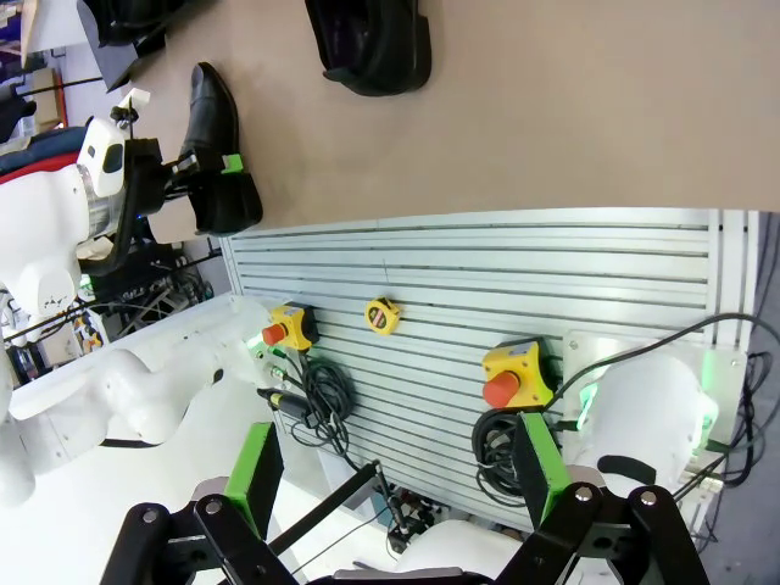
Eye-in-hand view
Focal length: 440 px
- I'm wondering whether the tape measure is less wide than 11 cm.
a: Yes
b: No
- a: Yes
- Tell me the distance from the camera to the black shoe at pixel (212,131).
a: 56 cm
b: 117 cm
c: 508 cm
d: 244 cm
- a: 56 cm
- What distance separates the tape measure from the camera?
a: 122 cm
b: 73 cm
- b: 73 cm
